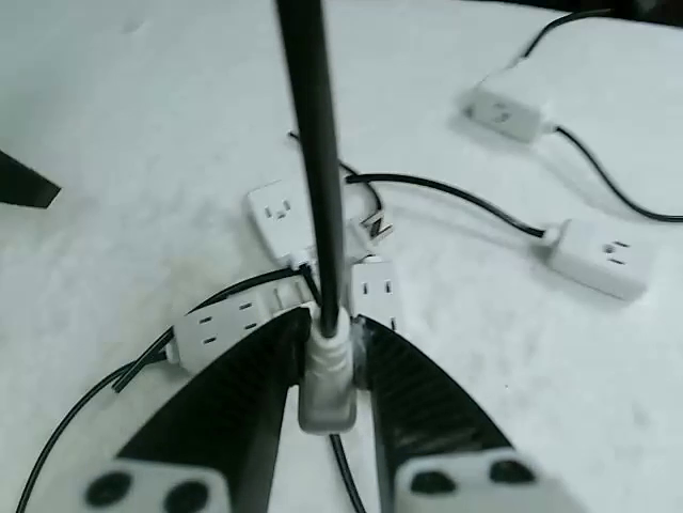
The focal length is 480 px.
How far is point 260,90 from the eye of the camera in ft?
1.20

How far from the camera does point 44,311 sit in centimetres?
27.8

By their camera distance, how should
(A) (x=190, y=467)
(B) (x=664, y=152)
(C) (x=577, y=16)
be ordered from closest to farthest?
(A) (x=190, y=467) < (B) (x=664, y=152) < (C) (x=577, y=16)

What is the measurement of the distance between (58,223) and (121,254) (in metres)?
0.05

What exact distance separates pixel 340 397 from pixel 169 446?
0.154 feet

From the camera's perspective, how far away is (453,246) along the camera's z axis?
283 mm

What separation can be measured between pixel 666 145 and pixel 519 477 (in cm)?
31.6

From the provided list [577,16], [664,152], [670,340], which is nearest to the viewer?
[670,340]

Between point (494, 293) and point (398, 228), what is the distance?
0.07m

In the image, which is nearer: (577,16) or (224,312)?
(224,312)

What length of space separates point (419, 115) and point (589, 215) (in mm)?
128

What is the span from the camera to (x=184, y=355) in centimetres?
24.9

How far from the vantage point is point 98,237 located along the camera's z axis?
30.4 centimetres

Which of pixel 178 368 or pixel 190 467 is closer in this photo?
pixel 190 467

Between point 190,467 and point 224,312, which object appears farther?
point 224,312

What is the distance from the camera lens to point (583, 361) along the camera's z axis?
0.24m

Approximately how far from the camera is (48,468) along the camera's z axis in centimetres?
23.4

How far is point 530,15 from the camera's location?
38.5 cm

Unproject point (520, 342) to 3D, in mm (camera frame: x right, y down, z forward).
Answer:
(95, 47, 251)

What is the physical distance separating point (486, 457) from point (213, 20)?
1.400 ft

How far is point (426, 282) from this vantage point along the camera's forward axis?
27.2 cm

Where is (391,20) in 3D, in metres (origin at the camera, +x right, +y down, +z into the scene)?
(0.045, -0.186, 0.395)

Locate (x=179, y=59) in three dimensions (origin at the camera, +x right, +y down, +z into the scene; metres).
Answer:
(-0.126, -0.154, 0.393)
